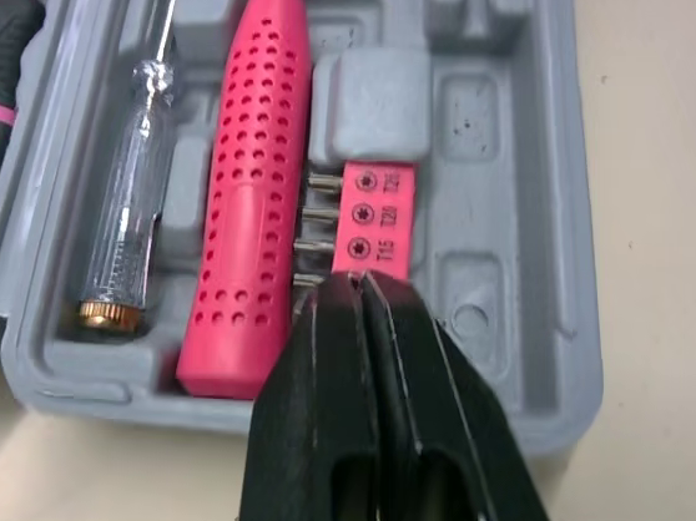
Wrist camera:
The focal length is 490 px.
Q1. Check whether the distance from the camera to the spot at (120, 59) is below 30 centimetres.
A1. Yes.

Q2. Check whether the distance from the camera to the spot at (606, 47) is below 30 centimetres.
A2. Yes.

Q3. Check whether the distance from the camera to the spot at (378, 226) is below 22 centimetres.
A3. Yes.

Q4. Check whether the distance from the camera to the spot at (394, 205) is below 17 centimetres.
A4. Yes.

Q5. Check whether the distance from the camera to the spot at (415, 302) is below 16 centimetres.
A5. Yes.

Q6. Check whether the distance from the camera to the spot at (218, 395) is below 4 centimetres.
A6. No.

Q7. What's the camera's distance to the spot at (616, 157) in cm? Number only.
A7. 12.5

